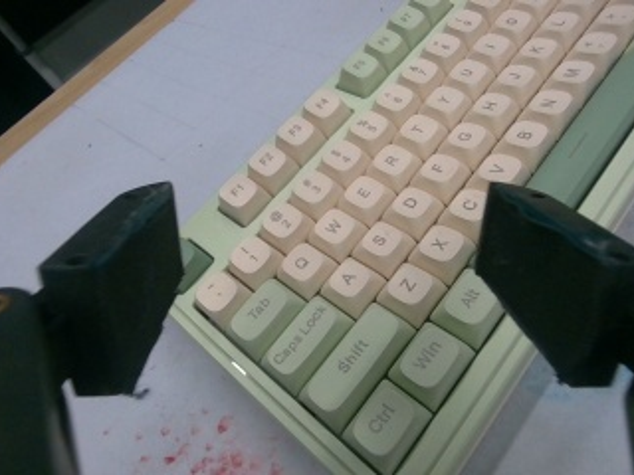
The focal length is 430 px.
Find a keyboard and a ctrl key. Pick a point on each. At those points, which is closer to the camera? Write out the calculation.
Keyboard: pixel (533, 94), depth: about 17.8 cm
Ctrl key: pixel (381, 434), depth: about 12.3 cm
Comparison: 12.3 < 17.8
Answer: ctrl key
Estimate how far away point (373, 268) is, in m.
0.156
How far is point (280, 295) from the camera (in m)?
0.156
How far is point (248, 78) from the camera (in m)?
0.301
